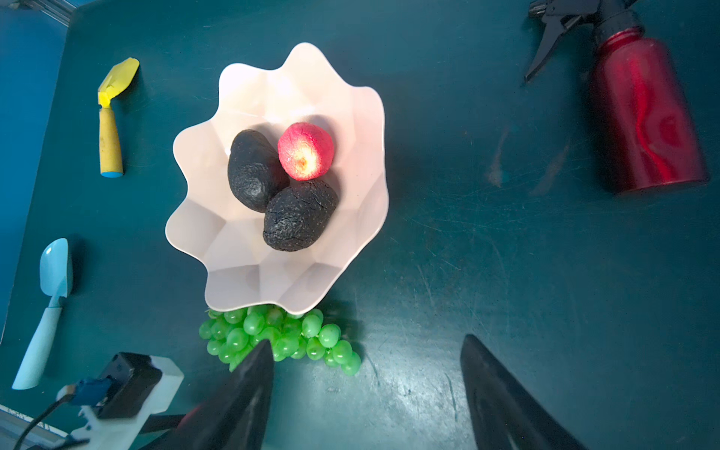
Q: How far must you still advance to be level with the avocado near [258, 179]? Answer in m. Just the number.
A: 0.184
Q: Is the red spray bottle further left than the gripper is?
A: no
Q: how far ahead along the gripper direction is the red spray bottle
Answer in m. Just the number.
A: 0.135
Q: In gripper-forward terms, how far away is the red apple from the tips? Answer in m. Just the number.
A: 0.184
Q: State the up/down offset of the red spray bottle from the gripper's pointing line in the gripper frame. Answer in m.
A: up 0.071
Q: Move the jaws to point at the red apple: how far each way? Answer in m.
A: left 0.049, then up 0.030
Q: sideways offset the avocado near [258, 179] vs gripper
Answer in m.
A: left 0.099
